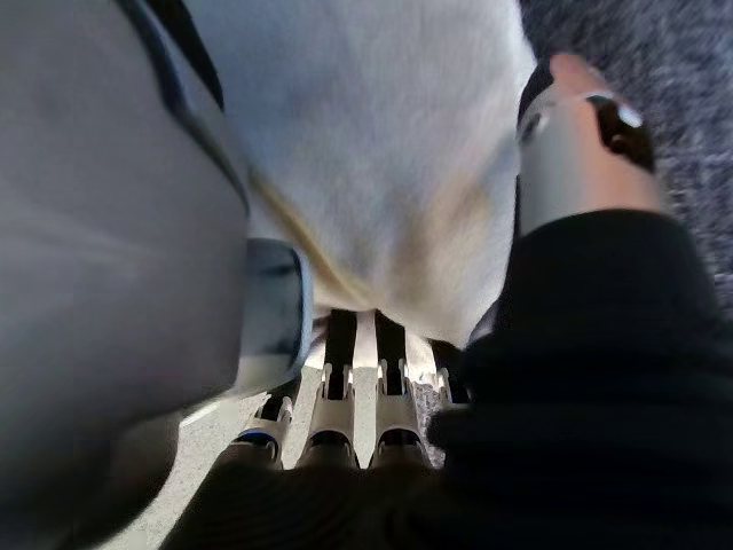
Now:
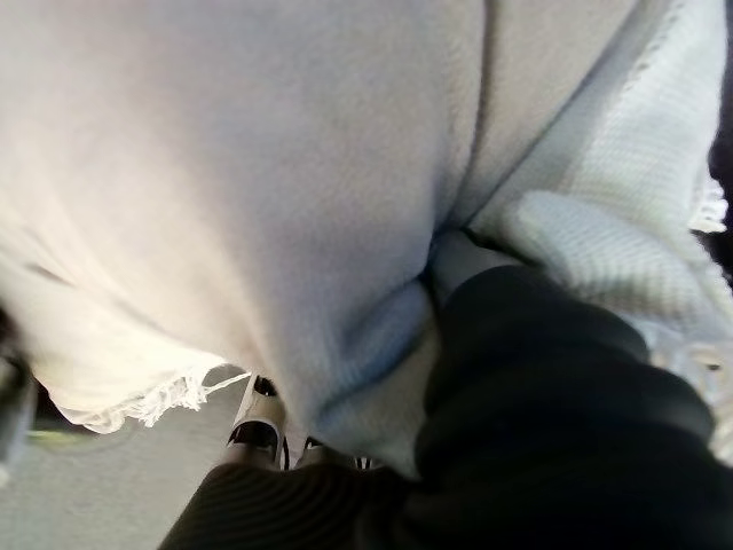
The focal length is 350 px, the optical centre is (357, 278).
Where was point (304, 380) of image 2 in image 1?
moved
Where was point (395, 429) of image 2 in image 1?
moved
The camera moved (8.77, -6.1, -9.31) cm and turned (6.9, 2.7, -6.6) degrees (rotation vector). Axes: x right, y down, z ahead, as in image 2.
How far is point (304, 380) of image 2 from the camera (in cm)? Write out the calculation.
Match in image 1: it moved, so can't triangulate
Estimated depth ≈ 6.7 cm
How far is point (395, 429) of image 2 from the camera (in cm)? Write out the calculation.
Match in image 1: it moved, so can't triangulate
Estimated depth ≈ 6.4 cm
